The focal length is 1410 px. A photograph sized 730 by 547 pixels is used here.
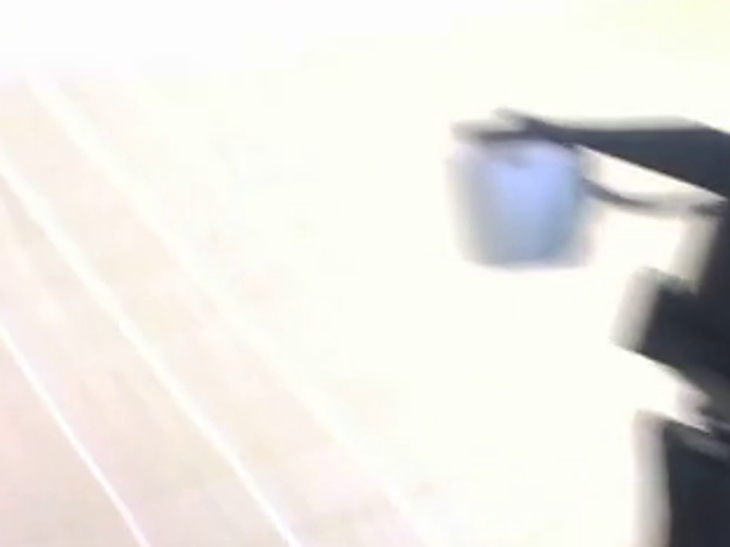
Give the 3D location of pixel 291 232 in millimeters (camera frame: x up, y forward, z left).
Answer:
(20, 687, 36)

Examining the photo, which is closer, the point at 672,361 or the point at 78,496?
the point at 672,361

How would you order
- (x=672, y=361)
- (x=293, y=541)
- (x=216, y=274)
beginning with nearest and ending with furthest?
1. (x=672, y=361)
2. (x=293, y=541)
3. (x=216, y=274)

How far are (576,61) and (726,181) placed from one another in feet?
1.913

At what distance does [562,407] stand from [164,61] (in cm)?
35.9

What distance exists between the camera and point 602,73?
2.831ft

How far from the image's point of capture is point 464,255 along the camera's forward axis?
2.244ft

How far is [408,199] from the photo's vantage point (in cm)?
72.1

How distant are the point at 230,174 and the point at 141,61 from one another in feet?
0.433

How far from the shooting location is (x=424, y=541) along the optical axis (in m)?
0.521

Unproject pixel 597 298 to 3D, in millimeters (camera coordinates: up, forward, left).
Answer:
(-12, 662, -110)

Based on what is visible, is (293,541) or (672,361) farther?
(293,541)

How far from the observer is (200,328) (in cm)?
61.7

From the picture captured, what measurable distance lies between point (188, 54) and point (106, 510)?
0.386 m

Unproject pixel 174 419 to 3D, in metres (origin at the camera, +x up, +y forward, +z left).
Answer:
(-0.059, 0.566, 0.076)

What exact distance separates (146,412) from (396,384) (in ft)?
0.347

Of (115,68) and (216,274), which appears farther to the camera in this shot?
(115,68)

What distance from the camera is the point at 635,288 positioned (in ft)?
2.206

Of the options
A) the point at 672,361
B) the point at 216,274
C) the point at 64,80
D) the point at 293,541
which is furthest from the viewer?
the point at 64,80

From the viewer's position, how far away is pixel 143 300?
0.629 meters

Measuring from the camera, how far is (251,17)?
0.848m

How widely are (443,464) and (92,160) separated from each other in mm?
274

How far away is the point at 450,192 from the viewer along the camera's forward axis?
2.405ft
